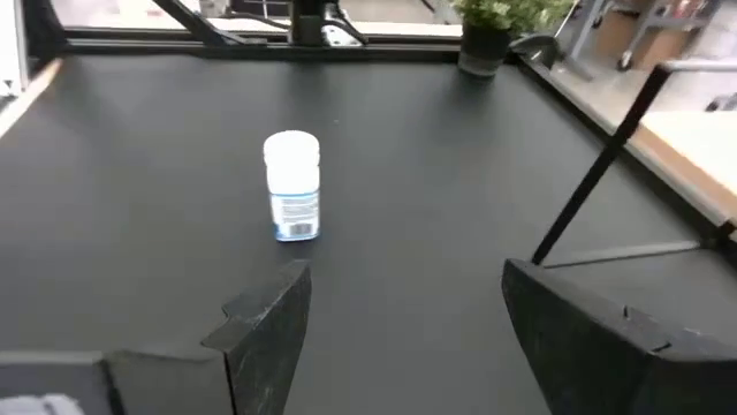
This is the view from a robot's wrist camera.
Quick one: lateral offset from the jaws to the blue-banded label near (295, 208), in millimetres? 70 millimetres left
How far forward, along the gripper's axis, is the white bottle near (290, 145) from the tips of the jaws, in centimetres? Roughly 18 centimetres
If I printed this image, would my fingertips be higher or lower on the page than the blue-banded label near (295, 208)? Lower
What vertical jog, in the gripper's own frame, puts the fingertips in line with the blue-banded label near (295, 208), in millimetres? 47 millimetres down
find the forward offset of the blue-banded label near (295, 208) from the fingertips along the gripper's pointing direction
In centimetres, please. Roughly 18 centimetres
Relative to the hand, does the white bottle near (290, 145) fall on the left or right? Left
